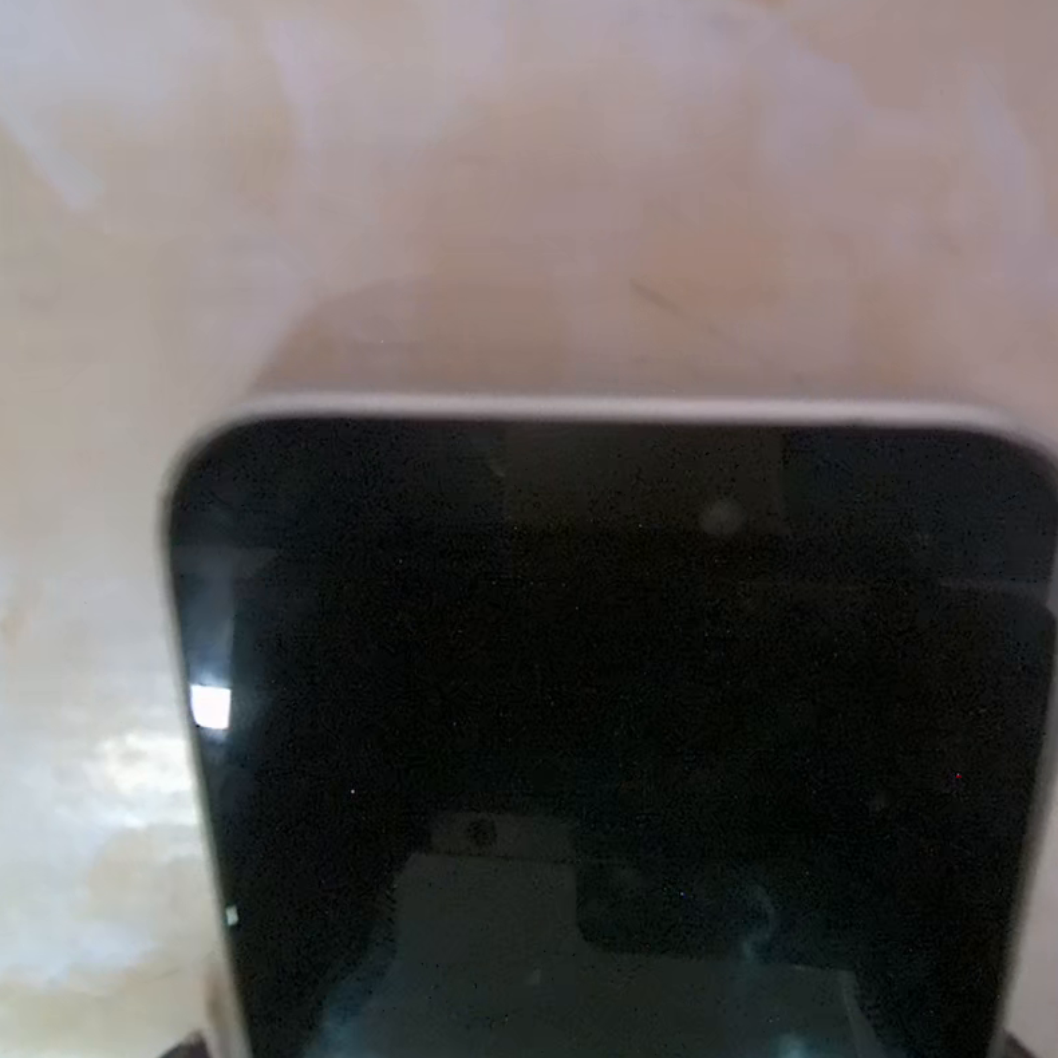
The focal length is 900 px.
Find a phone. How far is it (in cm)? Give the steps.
Location: (614, 709)
Opposite edges: (217, 908), (1021, 908)
Size in pixels = 1021 − 217 = 804 px
Real size ≈ 7.2 cm
Distance = focal length × real size / size in pixels = 900 × 7.2 / 804 = 8.1 cm
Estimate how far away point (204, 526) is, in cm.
7.0
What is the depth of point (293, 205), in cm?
7.0
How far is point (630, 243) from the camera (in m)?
0.070
